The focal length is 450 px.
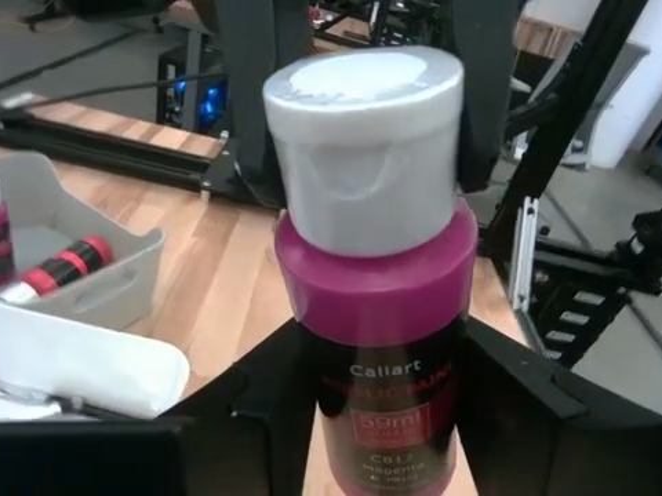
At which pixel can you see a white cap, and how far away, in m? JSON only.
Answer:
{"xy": [366, 117], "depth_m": 0.054}

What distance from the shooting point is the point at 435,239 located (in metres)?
0.067

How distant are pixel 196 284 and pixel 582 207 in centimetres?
324.4

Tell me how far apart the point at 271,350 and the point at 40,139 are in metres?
0.663

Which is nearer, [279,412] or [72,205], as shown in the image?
[279,412]

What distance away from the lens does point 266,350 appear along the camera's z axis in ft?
0.265

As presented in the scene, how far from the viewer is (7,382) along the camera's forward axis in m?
0.323

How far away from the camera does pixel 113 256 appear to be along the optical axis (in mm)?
443

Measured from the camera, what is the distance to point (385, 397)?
0.252 feet

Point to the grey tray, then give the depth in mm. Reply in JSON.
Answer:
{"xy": [108, 296], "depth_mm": 356}

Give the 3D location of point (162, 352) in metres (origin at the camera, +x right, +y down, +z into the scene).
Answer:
(-0.109, 0.067, 0.291)

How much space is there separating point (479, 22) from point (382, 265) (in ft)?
0.122

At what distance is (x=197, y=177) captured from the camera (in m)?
0.614

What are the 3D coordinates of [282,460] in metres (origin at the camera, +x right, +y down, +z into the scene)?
(-0.007, 0.032, 0.067)

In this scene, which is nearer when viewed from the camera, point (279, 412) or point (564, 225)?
point (279, 412)

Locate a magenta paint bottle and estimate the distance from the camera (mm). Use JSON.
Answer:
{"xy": [375, 317], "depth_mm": 67}

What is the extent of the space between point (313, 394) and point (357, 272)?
0.130 feet

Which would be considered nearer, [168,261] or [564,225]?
[168,261]

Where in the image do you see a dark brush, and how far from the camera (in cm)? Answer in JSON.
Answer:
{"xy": [31, 397], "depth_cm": 31.8}

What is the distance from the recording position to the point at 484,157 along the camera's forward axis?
0.207ft

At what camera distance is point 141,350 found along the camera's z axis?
29.3cm
